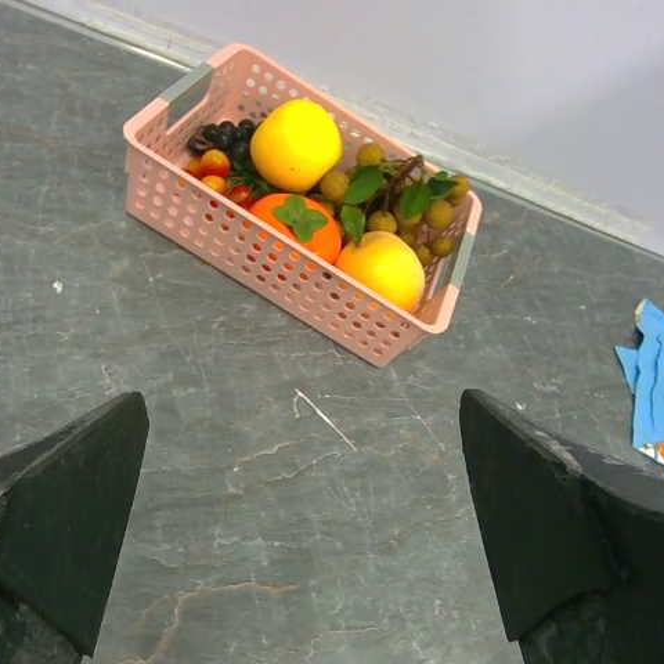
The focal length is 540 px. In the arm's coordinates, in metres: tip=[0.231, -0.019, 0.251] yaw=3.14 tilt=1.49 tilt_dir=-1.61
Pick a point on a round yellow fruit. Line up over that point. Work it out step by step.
Round yellow fruit: at (295, 144)
Going straight down, the gripper lands at: (154, 569)
Offset right in the image ~ 0.056 m
Offset up in the image ~ 0.331 m
Image right, in the arm's axes = (cos(yaw), sin(yaw)) = (cos(3.14), sin(3.14)) = (-1.000, 0.002)
Image up, in the arm's axes = (-sin(yaw), cos(yaw)) = (-0.002, -1.000)
Move = offset right * image right + offset up * image up = 0.056 * (-1.000, 0.002) + 0.331 * (-0.002, -1.000) = (-0.057, -0.331) m
New position = tip + move = (0.231, -0.019) + (-0.057, -0.331) = (0.174, -0.350) m
Distance to move = sqrt((-0.057)**2 + (-0.331)**2) = 0.336 m
Already lined up (within 0.02 m)? 0.336 >= 0.02, so no
